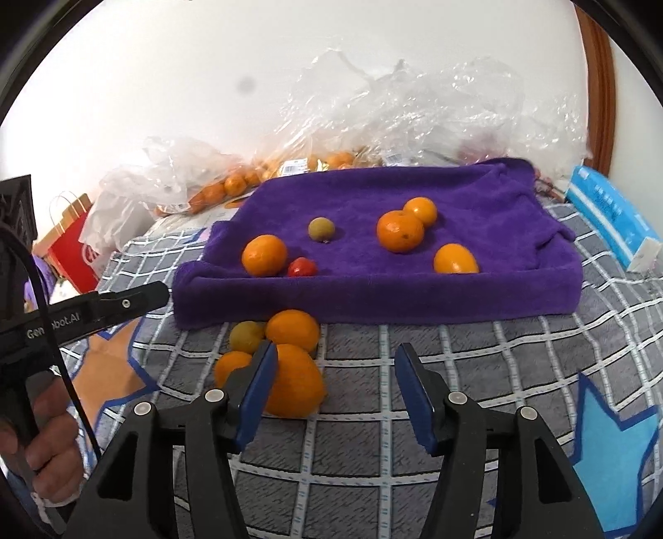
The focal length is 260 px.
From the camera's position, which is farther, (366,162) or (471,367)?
(366,162)

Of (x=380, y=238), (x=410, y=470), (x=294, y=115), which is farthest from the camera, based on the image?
(x=294, y=115)

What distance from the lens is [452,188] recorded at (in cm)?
28.6

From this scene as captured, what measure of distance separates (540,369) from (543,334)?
3.0 centimetres

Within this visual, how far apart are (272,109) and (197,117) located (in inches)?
6.85

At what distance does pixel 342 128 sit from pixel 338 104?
0.042 metres

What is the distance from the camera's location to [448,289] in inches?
5.98

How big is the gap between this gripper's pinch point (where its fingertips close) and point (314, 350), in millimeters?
43

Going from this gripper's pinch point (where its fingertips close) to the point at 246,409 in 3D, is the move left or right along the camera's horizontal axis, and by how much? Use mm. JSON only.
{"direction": "left", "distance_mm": 29}

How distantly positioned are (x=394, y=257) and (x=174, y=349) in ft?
0.681

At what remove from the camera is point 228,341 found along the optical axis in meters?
0.183

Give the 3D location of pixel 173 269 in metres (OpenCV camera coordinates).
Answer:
(-0.205, -0.015, 0.273)

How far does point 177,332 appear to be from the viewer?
194 millimetres

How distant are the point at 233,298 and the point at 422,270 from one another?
151 millimetres

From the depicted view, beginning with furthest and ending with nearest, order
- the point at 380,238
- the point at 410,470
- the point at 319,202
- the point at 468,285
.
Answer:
1. the point at 319,202
2. the point at 380,238
3. the point at 468,285
4. the point at 410,470

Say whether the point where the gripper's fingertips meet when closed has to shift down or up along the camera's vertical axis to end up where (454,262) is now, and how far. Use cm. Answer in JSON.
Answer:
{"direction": "up", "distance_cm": 5.0}

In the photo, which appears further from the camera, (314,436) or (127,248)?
(127,248)

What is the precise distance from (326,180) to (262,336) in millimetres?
229

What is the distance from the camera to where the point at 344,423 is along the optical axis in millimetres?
128

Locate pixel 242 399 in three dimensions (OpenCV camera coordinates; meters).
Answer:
(-0.030, 0.037, 0.072)

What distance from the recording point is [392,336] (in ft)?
0.550

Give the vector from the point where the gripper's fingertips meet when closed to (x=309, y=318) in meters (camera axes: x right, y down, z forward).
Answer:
(-0.019, -0.013, 0.038)

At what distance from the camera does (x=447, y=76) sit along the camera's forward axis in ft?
0.680

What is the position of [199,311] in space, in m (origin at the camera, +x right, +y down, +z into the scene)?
(-0.114, 0.025, 0.191)

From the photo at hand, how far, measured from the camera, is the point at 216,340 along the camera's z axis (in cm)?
18.5

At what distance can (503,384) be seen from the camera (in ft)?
0.406
